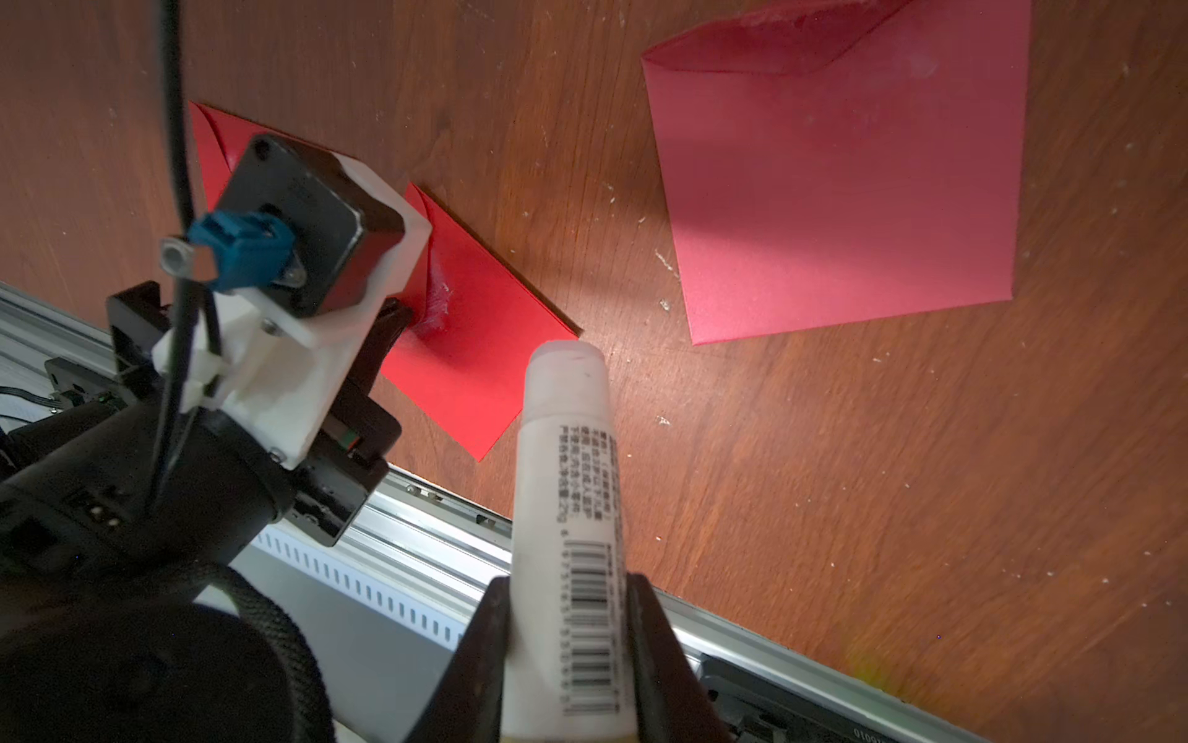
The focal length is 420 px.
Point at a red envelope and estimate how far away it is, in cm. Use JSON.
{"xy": [839, 117], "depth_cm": 14.0}
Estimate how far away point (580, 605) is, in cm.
7.4
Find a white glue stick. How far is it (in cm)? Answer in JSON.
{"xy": [567, 669], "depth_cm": 6.9}
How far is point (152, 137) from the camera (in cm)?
24.5
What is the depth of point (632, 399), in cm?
20.4
